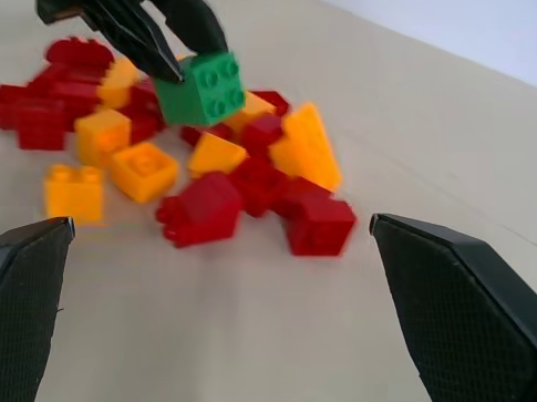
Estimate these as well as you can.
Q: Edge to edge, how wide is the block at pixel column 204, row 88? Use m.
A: 0.050 m.
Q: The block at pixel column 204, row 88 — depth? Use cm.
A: 23.8 cm.
